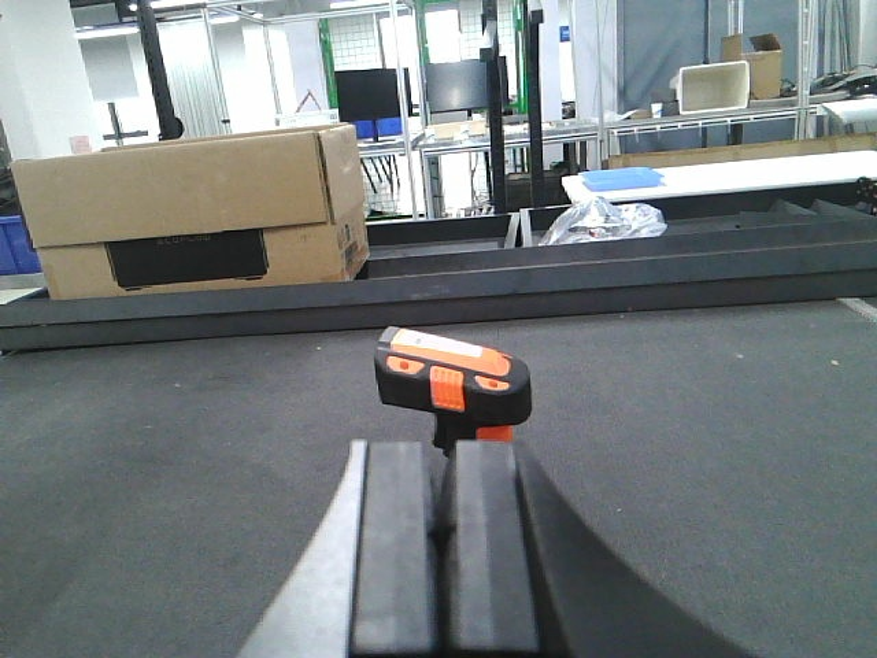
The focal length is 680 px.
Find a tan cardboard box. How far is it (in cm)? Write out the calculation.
Position in the image: (261, 209)
Endpoints: (184, 139), (199, 288)
Apparent span = sqrt((199 - 184)^2 + (288 - 139)^2) = 150 px
Real span ≈ 22.8 cm
Distance from the camera = focal length * real span / apparent span = 680 * 22.8 / 150 = 103.4 cm
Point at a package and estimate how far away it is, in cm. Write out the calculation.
Position in the image: (595, 220)
Endpoints: (553, 222), (661, 213)
Apparent span = sqrt((661 - 553)^2 + (222 - 213)^2) = 108 px
Real span ≈ 26.6 cm
Distance from the camera = focal length * real span / apparent span = 680 * 26.6 / 108 = 167.5 cm
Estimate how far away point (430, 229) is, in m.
1.881
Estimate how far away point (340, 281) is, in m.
1.019
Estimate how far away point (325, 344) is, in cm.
98.5
